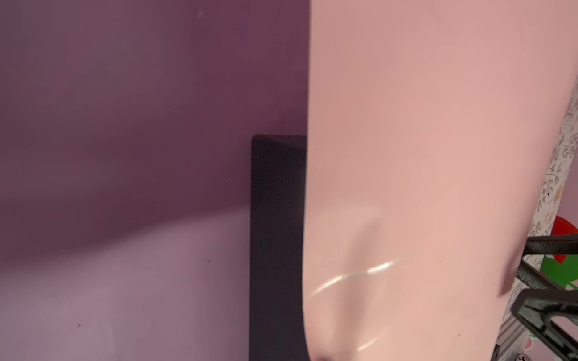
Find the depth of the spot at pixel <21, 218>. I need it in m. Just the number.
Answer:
0.10
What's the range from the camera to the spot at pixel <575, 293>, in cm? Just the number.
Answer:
11
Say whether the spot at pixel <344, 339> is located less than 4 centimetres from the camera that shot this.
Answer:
No
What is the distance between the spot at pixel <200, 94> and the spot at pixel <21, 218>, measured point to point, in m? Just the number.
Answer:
0.07
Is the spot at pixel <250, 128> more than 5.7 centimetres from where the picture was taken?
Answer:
Yes
